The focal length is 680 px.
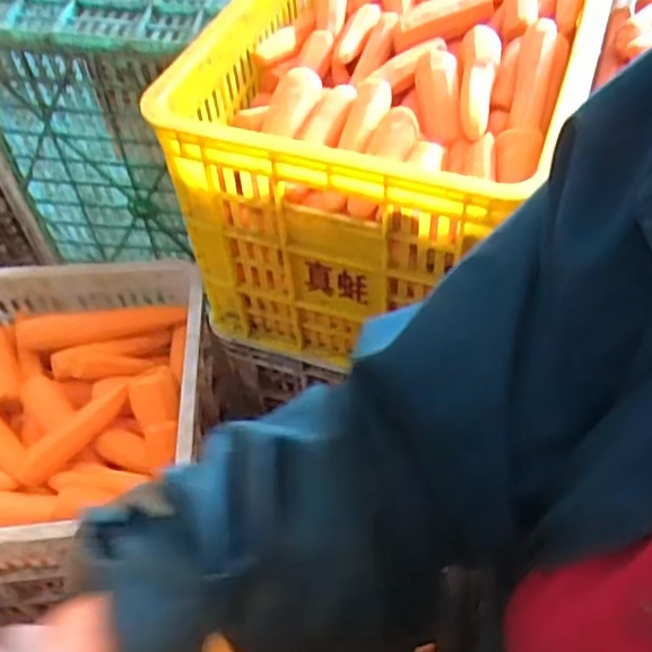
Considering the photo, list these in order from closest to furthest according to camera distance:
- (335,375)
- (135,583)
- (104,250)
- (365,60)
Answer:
(135,583)
(365,60)
(335,375)
(104,250)

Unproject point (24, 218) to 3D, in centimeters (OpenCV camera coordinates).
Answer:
(-51.2, -18.3, 121.0)

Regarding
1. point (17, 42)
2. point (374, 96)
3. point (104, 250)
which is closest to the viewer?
point (374, 96)

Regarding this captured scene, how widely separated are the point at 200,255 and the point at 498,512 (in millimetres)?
508

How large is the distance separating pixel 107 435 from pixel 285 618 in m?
0.596

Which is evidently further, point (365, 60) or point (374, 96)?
point (365, 60)

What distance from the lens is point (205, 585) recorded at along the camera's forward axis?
0.255 metres

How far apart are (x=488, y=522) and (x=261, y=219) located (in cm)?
43.4

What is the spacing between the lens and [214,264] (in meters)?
0.729

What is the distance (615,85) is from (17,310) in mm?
901

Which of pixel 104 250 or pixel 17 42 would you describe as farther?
pixel 104 250

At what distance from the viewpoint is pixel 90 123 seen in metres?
0.934

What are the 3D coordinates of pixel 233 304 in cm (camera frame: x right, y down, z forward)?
(-10.2, -2.4, 76.7)

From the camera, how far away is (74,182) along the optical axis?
1.024 m

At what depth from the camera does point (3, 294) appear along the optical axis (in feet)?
3.081

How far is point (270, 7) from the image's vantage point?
0.821 m

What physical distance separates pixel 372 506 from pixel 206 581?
0.074 metres

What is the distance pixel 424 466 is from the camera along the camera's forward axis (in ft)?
0.956

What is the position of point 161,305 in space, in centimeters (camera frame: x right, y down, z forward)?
(-22.4, -2.7, 95.2)

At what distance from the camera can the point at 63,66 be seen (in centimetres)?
88.3

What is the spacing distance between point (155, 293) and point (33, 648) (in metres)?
0.724

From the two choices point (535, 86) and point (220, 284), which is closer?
point (535, 86)

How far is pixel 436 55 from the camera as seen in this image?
684 millimetres
